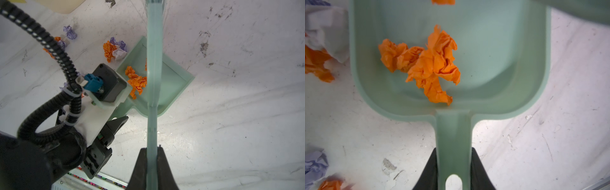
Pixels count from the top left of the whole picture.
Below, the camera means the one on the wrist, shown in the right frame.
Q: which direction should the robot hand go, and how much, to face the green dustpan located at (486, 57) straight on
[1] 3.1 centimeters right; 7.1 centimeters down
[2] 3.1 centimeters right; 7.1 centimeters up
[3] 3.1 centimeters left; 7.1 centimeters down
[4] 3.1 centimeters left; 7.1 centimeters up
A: [2]
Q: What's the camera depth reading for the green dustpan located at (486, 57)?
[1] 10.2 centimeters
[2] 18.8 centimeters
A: [1]
